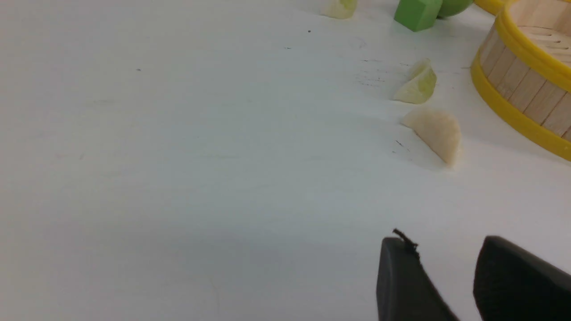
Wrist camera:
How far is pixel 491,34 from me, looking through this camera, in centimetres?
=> Approximately 40.4 centimetres
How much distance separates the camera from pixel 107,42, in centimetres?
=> Approximately 34.8 centimetres
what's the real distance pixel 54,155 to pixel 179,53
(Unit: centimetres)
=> Approximately 15.0 centimetres
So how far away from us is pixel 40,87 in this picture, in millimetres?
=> Approximately 291 millimetres
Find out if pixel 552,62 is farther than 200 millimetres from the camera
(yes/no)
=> Yes
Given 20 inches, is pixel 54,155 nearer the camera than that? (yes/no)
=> Yes
